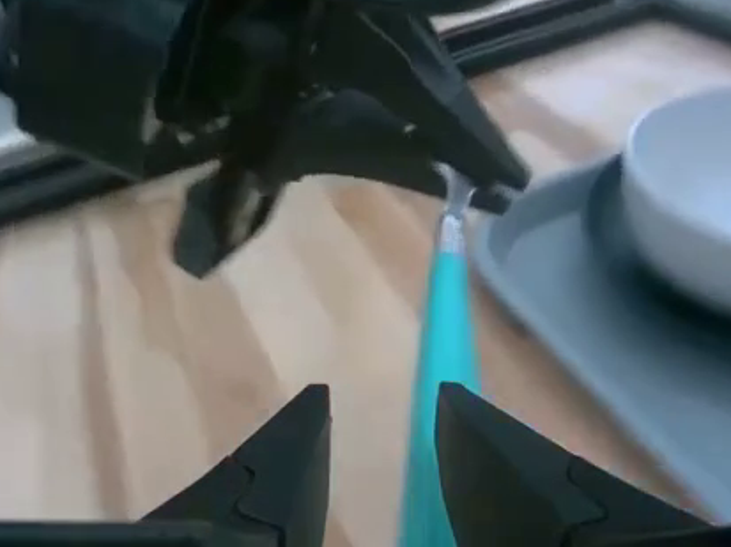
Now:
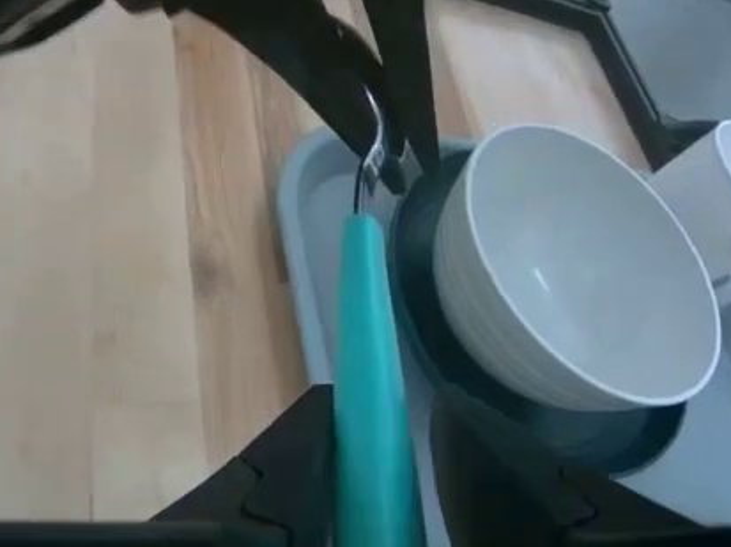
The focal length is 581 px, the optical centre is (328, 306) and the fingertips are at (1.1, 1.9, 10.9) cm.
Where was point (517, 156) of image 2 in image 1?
[669, 131]
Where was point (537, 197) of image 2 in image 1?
[708, 153]
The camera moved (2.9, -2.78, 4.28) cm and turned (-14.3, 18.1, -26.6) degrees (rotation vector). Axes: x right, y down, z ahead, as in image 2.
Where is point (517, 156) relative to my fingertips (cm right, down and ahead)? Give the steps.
Same point in image 1: (669, 131)
Lens distortion: small
With the camera's turn undone = (669, 131) rotated by (14.3, -18.1, 26.6) degrees = (543, 127)
Parallax in y = 127 - 156 = -29 px
Pixels from centre = 127 - 306 = -179 px
Depth = (focal length · move down - pixels from centre · move ahead) / parallax = (581 · (-2.78) - (-179) · 4.28) / (-29) = (-1615.18 - (-766.12)) / (-29) = -849.06 / (-29) = 29.3 cm
Right of the camera = (x - centre x) · depth / focal length = (517 - 328) · 29.3 / 581 = 9.5 cm
Down from the camera = (y - centre y) · depth / focal length = (156 - 306) · 29.3 / 581 = -7.6 cm
Offset = (right, down, depth) - fingertips = (9.5, -7.6, 29.3) - (1.1, 1.9, 10.9) = (8.4, -9.5, 18.4) cm
Would closing now pinch that exact spot? no
